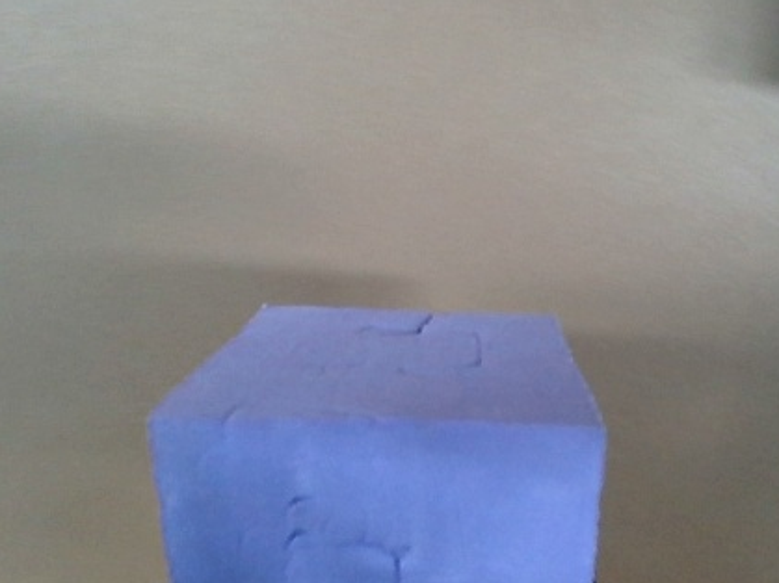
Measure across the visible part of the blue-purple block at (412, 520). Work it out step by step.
Physical size ≈ 6.6 cm
Opposite edges: (162, 520), (595, 520)
Size in pixels = 595 - 162 = 433 px
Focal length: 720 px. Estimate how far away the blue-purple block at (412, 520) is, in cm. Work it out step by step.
Distance = focal length * physical size / size in pixels = 720 * 6.6 / 433 = 11.0 cm
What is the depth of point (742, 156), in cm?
21.9
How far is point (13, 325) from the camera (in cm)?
22.9
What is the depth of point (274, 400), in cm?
11.4
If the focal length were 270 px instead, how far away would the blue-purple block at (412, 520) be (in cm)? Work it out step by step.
Distance = focal length * physical size / size in pixels = 270 * 6.6 / 433 = 4.1 cm
